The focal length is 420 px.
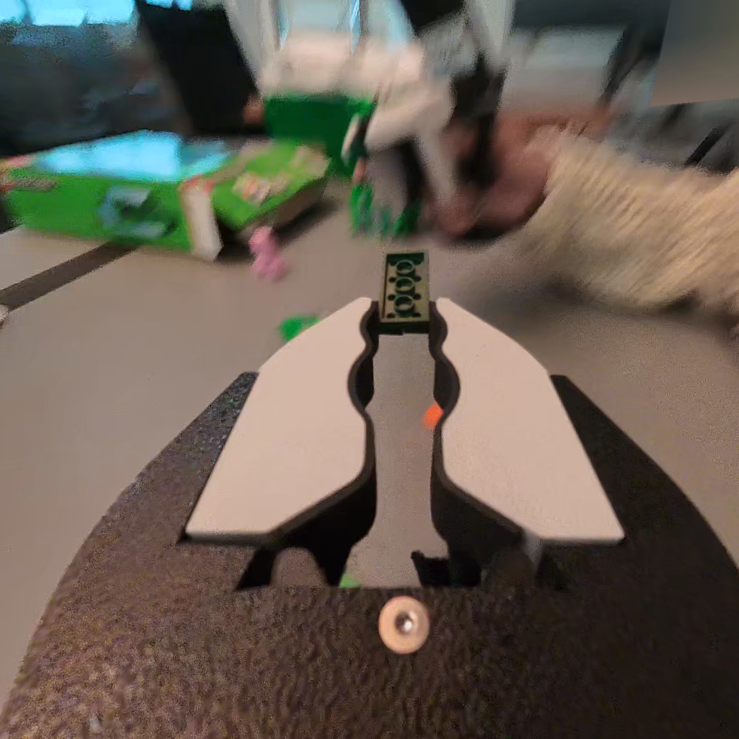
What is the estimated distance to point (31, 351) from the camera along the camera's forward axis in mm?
322

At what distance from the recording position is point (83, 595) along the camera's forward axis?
61mm

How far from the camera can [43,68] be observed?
2.873 metres

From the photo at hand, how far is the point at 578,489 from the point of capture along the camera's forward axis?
0.070m

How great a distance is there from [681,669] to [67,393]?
326 millimetres

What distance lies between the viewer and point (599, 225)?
0.295 meters

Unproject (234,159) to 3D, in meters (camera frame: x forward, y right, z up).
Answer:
(0.476, -0.154, 0.245)

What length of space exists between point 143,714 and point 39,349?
13.91 inches

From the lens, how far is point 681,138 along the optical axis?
110.52 inches

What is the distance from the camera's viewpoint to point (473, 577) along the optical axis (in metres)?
0.175

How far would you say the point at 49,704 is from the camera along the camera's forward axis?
5.2 centimetres

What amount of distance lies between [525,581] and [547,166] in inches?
11.75

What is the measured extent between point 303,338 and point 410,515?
4.84 inches

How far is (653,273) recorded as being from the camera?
302 mm

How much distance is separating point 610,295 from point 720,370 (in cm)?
9.7

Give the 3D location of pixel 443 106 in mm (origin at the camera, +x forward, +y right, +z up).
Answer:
(204, 39, 137)

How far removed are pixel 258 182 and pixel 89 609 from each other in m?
0.475

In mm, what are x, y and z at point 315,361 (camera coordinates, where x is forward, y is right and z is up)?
(100, -12, 3)
